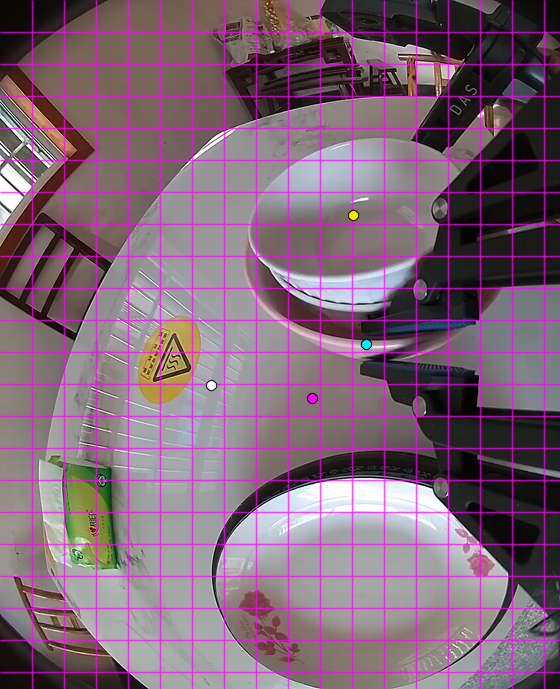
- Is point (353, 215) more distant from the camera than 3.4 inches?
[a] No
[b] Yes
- [b] Yes
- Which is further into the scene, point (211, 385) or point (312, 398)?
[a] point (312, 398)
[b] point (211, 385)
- [b] point (211, 385)
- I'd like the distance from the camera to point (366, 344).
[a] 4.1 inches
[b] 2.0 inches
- [a] 4.1 inches
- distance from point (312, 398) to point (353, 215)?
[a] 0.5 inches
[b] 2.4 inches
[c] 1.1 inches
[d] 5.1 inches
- [d] 5.1 inches
